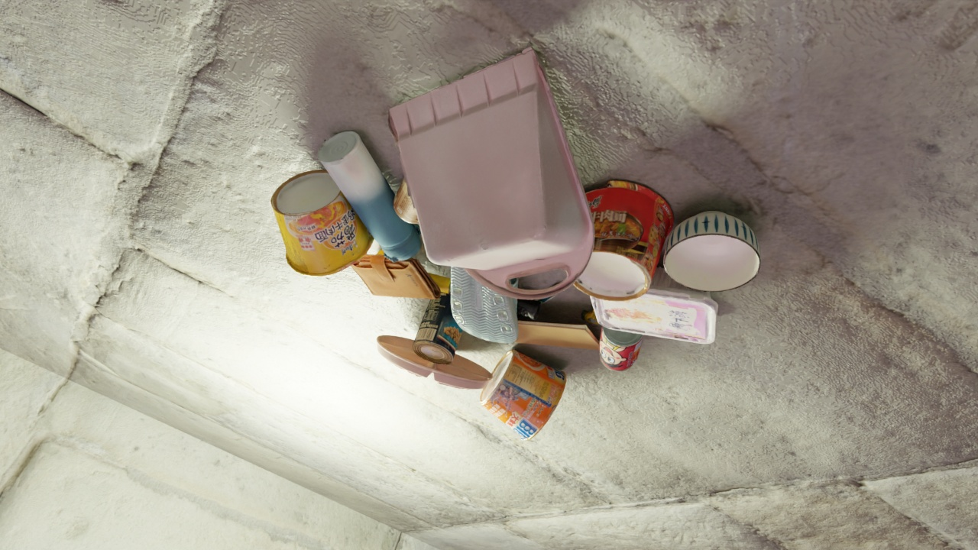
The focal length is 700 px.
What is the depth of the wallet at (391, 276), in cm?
114.5
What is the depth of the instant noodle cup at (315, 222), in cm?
105.1
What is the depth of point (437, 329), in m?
1.19
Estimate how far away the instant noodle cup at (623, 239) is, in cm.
91.7
